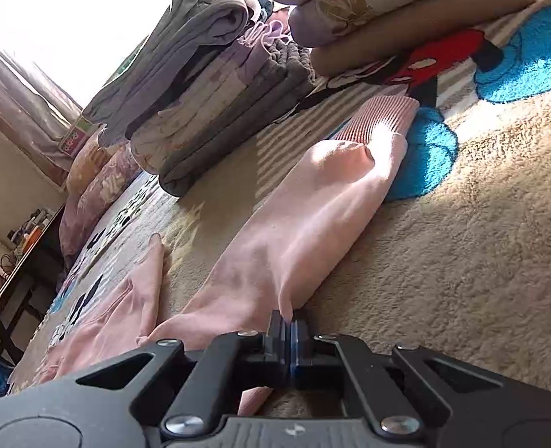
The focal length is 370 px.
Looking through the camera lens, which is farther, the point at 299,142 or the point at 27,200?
the point at 27,200

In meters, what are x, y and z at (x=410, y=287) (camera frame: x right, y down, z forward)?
(0.048, 0.023, 0.124)

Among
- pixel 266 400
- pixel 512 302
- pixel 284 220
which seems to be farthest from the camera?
pixel 284 220

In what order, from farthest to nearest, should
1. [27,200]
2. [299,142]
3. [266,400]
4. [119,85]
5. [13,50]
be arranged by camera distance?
[27,200]
[13,50]
[119,85]
[299,142]
[266,400]

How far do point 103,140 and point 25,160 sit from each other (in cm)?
182.7

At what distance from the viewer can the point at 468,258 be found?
0.112m

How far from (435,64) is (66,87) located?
1931 mm

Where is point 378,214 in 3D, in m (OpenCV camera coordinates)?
(0.048, -0.005, 0.166)

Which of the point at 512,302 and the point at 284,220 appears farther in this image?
the point at 284,220

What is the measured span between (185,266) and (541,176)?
0.266m

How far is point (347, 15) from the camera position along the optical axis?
0.281 m

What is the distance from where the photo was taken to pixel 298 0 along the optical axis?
30.6cm

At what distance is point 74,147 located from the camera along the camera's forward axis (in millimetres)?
1708

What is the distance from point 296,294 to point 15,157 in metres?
2.301

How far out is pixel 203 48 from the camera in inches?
15.56

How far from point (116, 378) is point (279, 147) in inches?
11.54

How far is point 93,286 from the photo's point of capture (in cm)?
57.9

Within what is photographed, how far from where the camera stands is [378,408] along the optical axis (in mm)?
61

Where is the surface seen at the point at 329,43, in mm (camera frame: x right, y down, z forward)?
(52, -179, 331)

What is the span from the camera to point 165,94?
43.6 centimetres

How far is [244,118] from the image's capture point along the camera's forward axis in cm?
41.9

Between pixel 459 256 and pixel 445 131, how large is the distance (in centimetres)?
8.0

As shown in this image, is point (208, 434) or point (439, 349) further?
point (439, 349)
